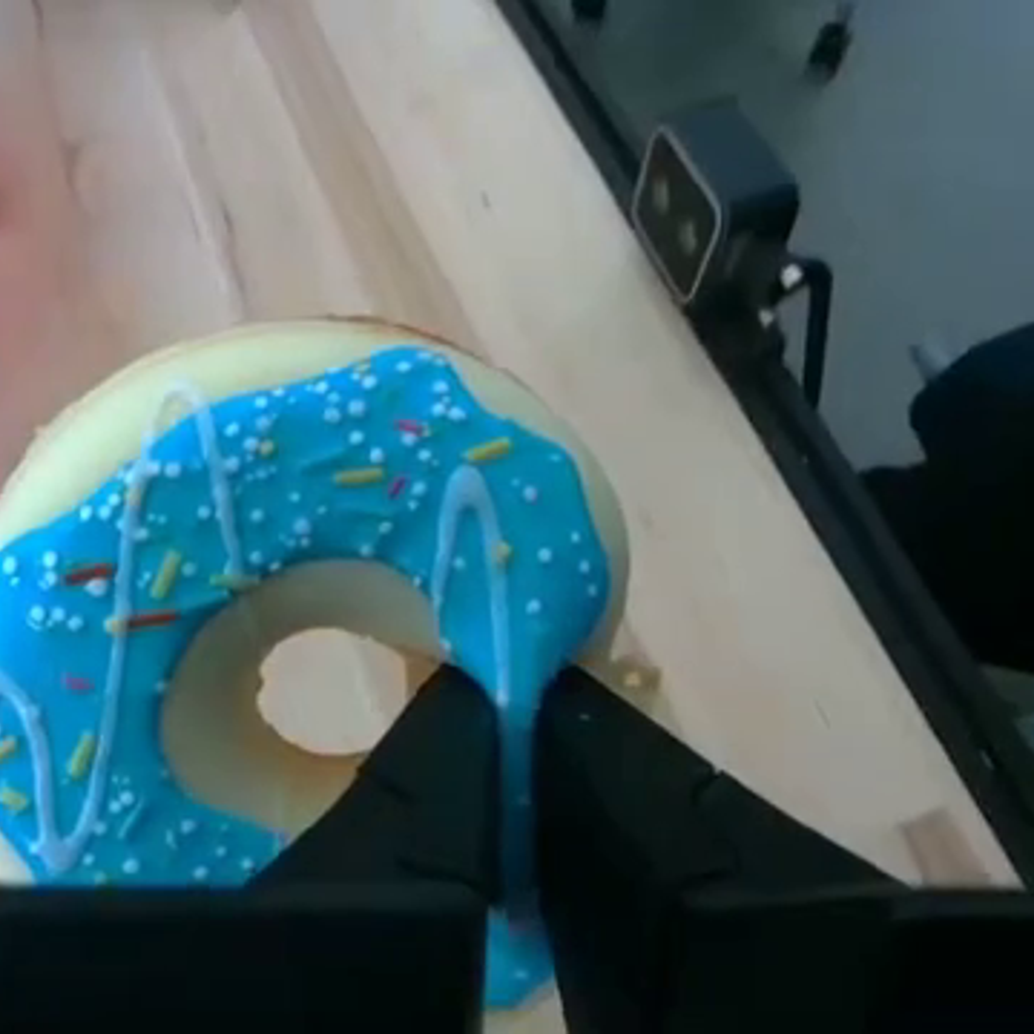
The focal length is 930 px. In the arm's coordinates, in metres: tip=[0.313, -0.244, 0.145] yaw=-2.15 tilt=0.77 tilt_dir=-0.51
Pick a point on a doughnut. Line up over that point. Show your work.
Doughnut: at (311, 475)
Where the gripper would land: (510, 688)
Offset right in the picture ≈ -0.020 m
Offset up in the picture ≈ 0.017 m
Picture right, in the arm's axes = (cos(yaw), sin(yaw)) = (cos(-2.15), sin(-2.15)) = (-0.547, -0.837)
Picture up, in the arm's axes = (-sin(yaw), cos(yaw)) = (0.837, -0.547)
Move = offset right × picture right + offset up × picture up = -0.020 × (-0.547, -0.837) + 0.017 × (0.837, -0.547) = (0.025, 0.007) m
Target = tip + move = (0.313, -0.244) + (0.025, 0.007) = (0.338, -0.237) m
Distance to move = √(0.025² + 0.007²) = 0.026 m
Lined up before the move (within 0.02 m)? 0.026 ≥ 0.02, so no
